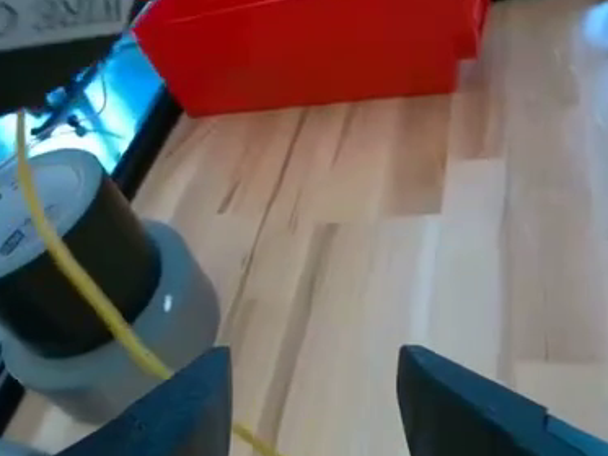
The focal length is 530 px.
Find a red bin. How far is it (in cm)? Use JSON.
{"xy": [250, 48], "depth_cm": 45.8}
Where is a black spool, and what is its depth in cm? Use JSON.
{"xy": [15, 284], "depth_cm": 26.5}
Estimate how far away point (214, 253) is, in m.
0.41
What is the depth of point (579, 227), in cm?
31.4
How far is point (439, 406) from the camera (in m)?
0.08
